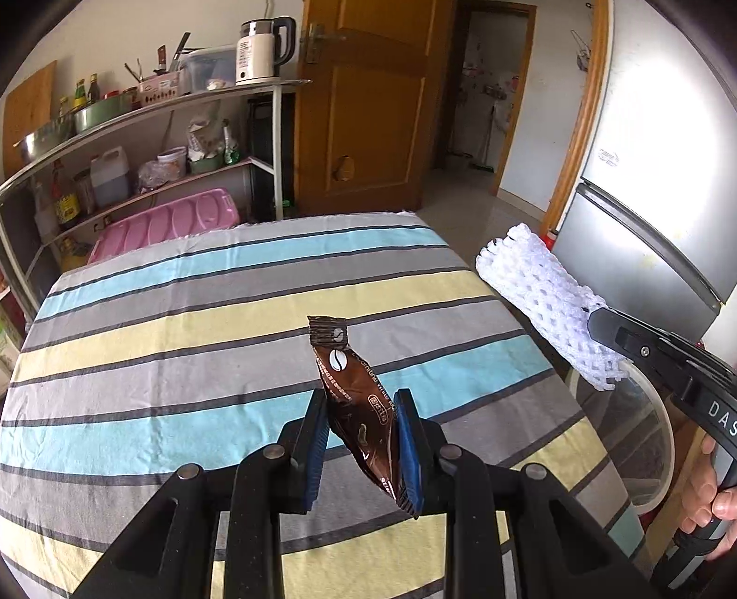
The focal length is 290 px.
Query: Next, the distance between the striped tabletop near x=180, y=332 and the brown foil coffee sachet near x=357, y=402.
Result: Straight-line distance, the striped tabletop near x=180, y=332 to the brown foil coffee sachet near x=357, y=402: 18.9 centimeters.
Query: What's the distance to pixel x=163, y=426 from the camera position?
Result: The estimated depth of pixel x=163, y=426 from the camera is 14.6 centimeters.
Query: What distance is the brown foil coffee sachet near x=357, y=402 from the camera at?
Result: The range from the camera to the brown foil coffee sachet near x=357, y=402 is 10.9 centimeters.
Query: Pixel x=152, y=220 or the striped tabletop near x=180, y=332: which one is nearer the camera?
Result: Pixel x=152, y=220 and the striped tabletop near x=180, y=332 differ in depth, and the closer of them is the striped tabletop near x=180, y=332.
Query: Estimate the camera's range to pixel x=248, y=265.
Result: The camera sees pixel x=248, y=265 at a depth of 28.9 centimeters.
